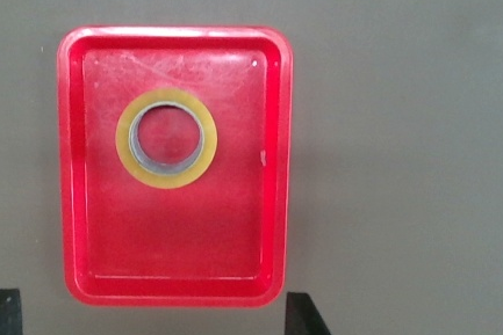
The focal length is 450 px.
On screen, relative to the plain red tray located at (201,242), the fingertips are lower.
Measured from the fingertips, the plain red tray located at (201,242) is 40.9 centimeters away.
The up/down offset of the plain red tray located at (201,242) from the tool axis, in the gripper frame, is 11.6 centimeters down.
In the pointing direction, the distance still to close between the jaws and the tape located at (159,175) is 34.0 centimeters.
